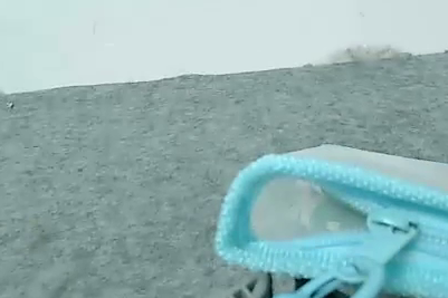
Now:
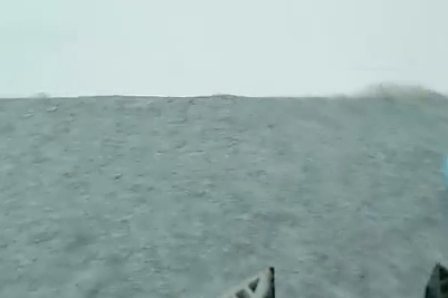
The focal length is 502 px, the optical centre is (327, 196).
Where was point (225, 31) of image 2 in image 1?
[179, 7]
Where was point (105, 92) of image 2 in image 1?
[63, 83]
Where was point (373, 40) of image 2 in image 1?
[336, 2]
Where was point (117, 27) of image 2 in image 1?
[66, 13]
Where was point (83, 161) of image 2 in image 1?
[43, 156]
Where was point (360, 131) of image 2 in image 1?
[330, 98]
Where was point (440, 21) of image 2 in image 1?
out of view
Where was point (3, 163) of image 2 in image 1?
out of view
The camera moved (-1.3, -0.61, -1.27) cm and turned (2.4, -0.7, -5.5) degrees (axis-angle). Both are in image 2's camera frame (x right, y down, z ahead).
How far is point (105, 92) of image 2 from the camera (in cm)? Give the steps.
Match in image 1: (63, 83)
Lens distortion: small
With the camera's turn undone = (63, 83) rotated by (-2.4, 0.7, 5.5) degrees = (84, 81)
Parallax in x = 84 - 105 = -21 px
Pixels from centre = 84 - 327 = -243 px
Depth = (focal length * move right - pixels from centre * move ahead) / parallax = (502 * (-1.3) - (-243) * (-1.27)) / (-21) = (-652.6 - 308.61) / (-21) = -961.21 / (-21) = 45.8 cm
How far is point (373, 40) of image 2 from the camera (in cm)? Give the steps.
Match in image 1: (336, 2)
Lens distortion: small
With the camera's turn undone = (336, 2) rotated by (-2.4, 0.7, 5.5) degrees = (359, 28)
Parallax in x = 359 - 373 = -14 px
Pixels from centre = 359 - 327 = 32 px
Depth = (focal length * move right - pixels from centre * move ahead) / parallax = (502 * (-1.3) - 32 * (-1.27)) / (-14) = (-652.6 - (-40.64)) / (-14) = -611.96 / (-14) = 43.7 cm
